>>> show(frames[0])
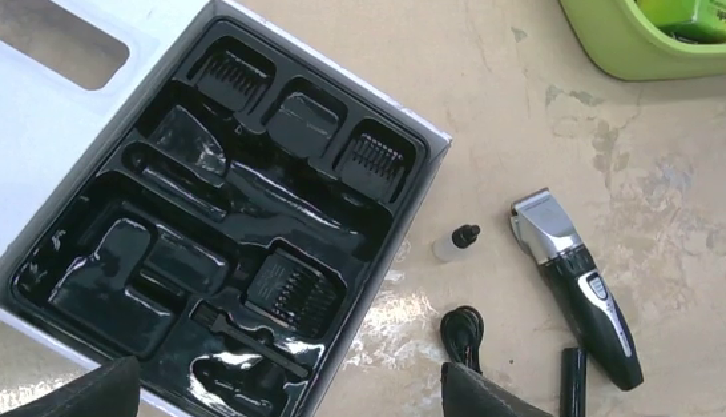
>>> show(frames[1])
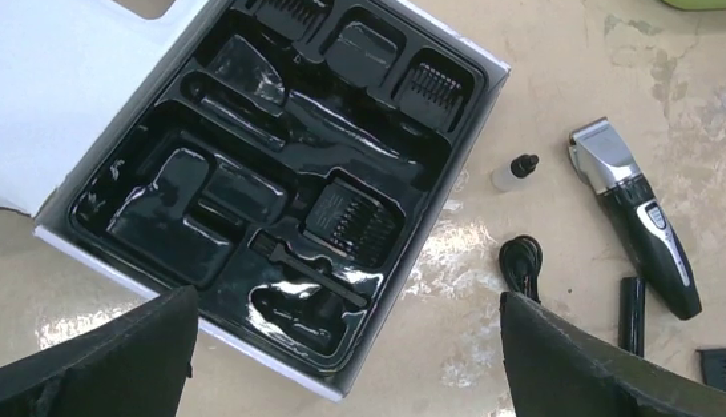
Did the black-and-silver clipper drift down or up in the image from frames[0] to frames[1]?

up

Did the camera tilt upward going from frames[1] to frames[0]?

yes

